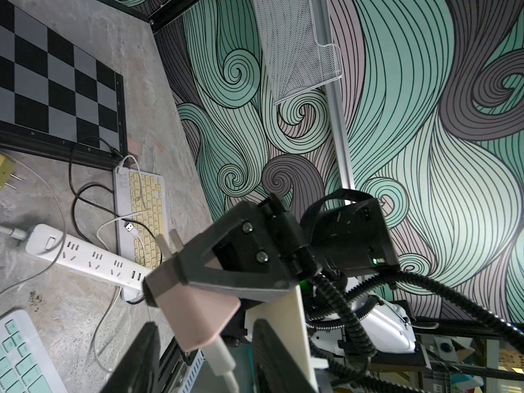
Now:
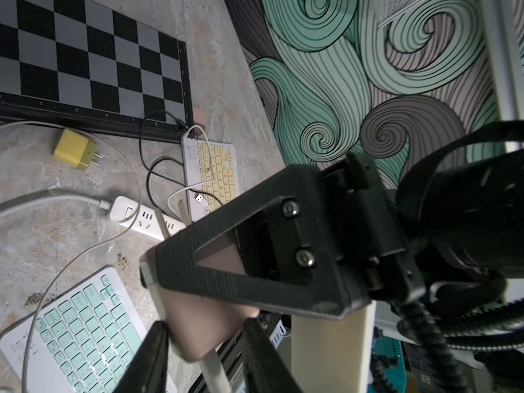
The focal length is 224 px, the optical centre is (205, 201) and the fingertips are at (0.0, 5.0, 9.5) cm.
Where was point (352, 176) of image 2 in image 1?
[274, 207]
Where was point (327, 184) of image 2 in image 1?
[263, 212]
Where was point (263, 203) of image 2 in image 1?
[233, 223]
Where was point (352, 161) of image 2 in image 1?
[274, 198]
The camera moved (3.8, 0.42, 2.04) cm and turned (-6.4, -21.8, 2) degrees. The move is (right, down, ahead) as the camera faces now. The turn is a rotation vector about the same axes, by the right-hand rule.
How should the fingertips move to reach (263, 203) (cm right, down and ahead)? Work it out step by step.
In image 1: (233, 223)
Lens distortion: small
With the camera's turn undone = (233, 223) rotated by (6.4, 21.8, -2) degrees = (329, 196)
Shift in x = 329 - 263 = 66 px
Pixels from centre = 329 - 205 = 124 px
Depth = (focal length * move right - pixels from centre * move ahead) / shift = (224 * 3.8 - 124 * 2.04) / 66 = (851.2 - 252.96) / 66 = 598.24 / 66 = 9.1 cm
Right of the camera = (x - centre x) * depth / focal length = (263 - 205) * 9.1 / 224 = 2.4 cm
Down from the camera = (y - centre y) * depth / focal length = (203 - 201) * 9.1 / 224 = 0.1 cm
Offset = (right, down, depth) - fingertips = (2.4, 0.1, 9.1) - (0.0, 5.0, 9.5) = (2.4, -4.9, -0.4) cm
Between the fingers? no
